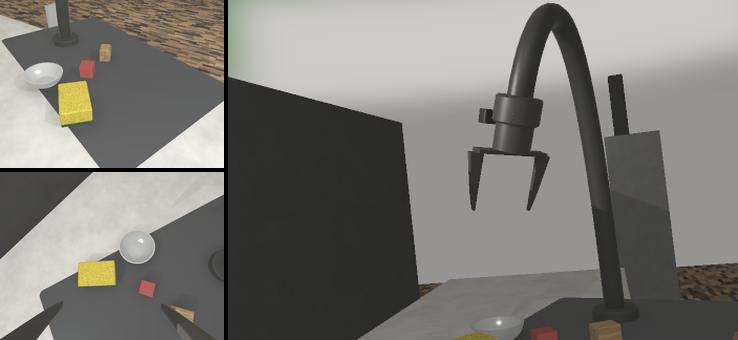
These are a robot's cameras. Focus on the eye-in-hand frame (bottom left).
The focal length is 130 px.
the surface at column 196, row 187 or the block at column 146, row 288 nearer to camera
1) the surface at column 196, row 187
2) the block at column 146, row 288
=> 2
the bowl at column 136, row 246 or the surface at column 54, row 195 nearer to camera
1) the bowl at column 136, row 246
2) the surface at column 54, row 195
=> 1
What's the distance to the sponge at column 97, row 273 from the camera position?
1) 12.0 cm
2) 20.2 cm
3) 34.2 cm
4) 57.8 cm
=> 3
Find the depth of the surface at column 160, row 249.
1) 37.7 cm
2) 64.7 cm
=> 1
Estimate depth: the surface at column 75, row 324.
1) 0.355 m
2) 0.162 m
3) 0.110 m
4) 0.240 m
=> 1
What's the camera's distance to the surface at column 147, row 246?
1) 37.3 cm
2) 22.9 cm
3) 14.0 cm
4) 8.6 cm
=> 1
